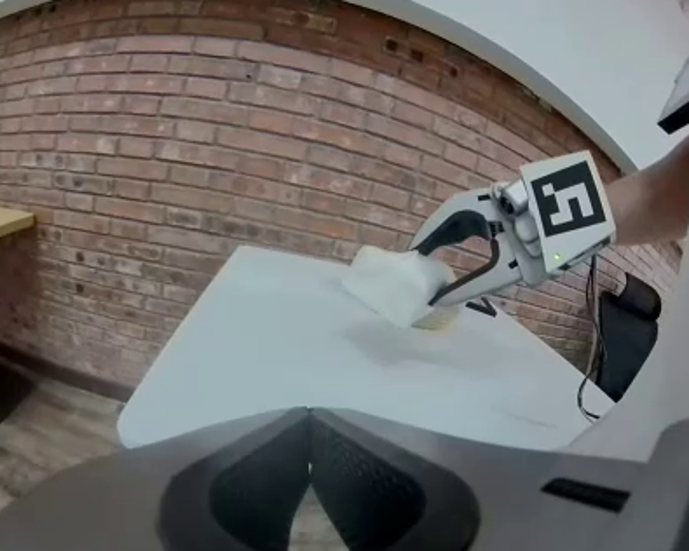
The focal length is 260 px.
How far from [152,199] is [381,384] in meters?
0.736

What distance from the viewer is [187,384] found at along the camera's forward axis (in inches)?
8.59

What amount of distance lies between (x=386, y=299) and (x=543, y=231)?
0.159 meters

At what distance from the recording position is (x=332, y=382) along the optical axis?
0.953ft

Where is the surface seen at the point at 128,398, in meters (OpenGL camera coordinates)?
(-0.864, -0.504, -0.797)

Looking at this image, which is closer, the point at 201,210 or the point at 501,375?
the point at 501,375

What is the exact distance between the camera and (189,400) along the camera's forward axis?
20.2cm

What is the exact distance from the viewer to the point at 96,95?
46.5cm

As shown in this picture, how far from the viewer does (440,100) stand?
665mm

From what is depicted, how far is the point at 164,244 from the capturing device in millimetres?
656

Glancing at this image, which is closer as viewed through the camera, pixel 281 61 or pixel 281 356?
pixel 281 356

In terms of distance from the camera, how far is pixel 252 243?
0.706m

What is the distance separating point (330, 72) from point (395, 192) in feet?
1.211

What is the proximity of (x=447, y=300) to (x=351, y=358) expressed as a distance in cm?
15.3

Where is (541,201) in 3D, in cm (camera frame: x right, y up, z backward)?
(16.6, 6.2, -19.4)

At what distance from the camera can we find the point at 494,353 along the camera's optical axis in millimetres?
483

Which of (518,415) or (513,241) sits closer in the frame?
(513,241)

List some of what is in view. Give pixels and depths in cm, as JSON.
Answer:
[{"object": "packet", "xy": [393, 286], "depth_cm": 27.3}]
